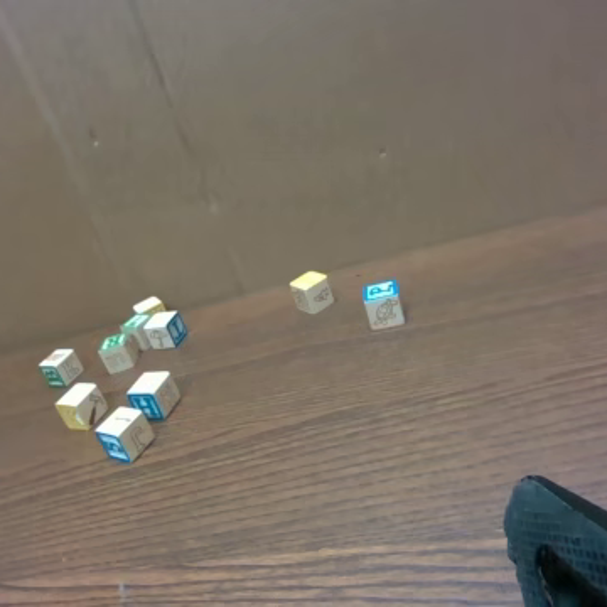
Query: How distant is the lettered cube at (125,432) from the gripper fingertips in centimeters? No need to be exact.
Result: approx. 36 cm
